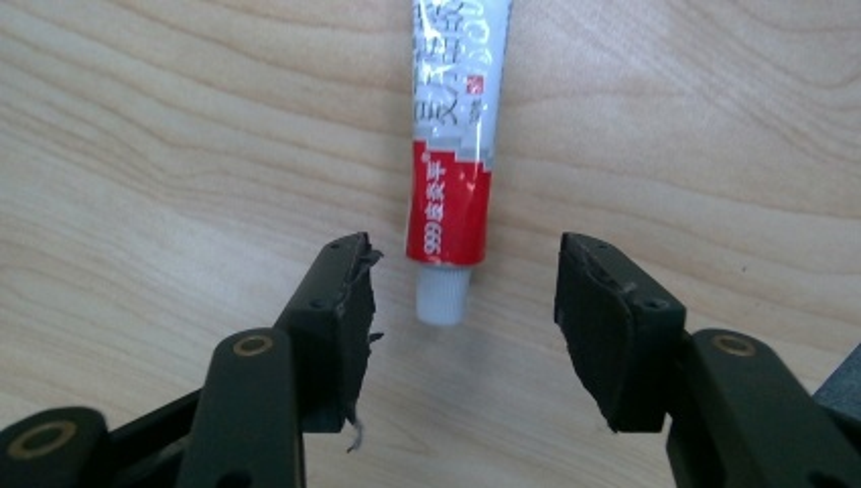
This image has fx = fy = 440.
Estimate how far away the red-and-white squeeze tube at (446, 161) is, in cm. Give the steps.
Physical size ~ 1.9 cm
Opposite edges: (413, 161), (492, 163)
Size in pixels = sqrt((492 - 413)**2 + (163 - 161)**2) = 79 px
Depth = focal length * physical size / size in pixels = 440 * 1.9 / 79 = 10.6 cm
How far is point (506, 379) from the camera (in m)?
0.144
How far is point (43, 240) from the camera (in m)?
0.134
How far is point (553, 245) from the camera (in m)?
0.128
